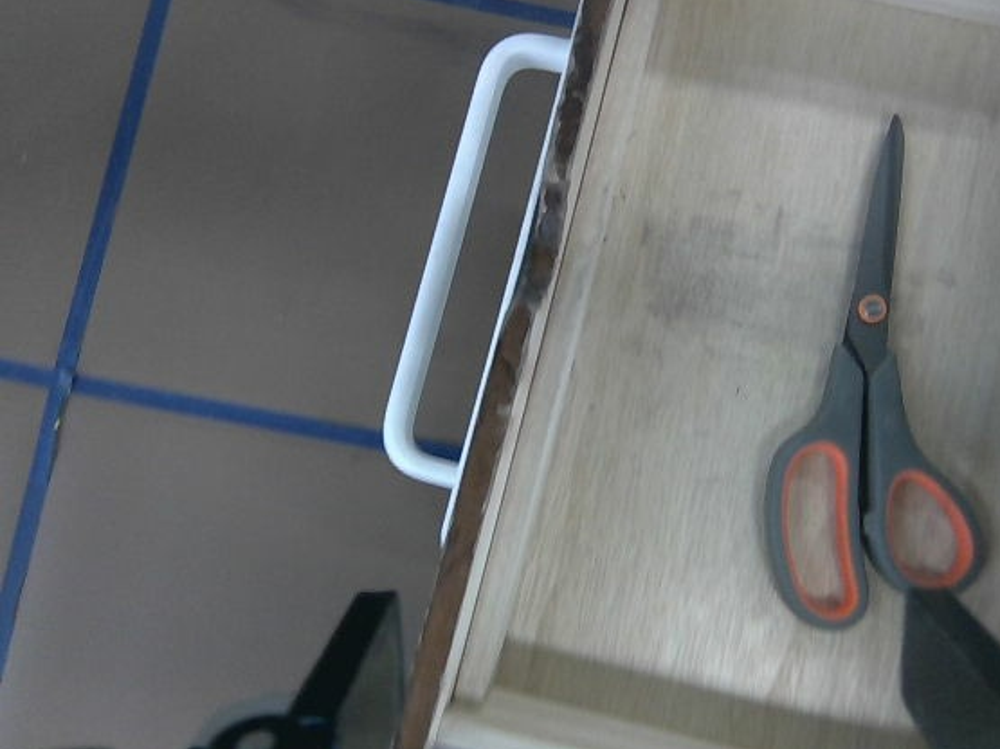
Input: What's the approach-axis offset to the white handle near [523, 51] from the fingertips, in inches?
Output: The white handle near [523, 51] is 6.1 in ahead.
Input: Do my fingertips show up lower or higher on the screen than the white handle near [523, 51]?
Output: In the image, the fingertips appear lower than the white handle near [523, 51].
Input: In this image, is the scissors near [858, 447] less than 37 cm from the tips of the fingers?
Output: yes
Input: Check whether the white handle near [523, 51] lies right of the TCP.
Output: no
